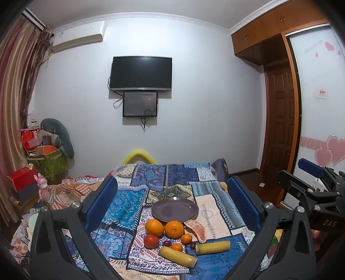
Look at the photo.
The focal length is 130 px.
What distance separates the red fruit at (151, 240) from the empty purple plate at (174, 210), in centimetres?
approx. 21.4 centimetres
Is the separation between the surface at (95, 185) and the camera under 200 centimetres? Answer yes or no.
yes
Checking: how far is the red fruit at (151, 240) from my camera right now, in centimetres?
approx. 30.0 centimetres
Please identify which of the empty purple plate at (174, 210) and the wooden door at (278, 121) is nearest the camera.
the empty purple plate
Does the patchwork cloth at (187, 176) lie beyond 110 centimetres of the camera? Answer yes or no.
no
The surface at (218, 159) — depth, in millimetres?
approx. 1703 millimetres
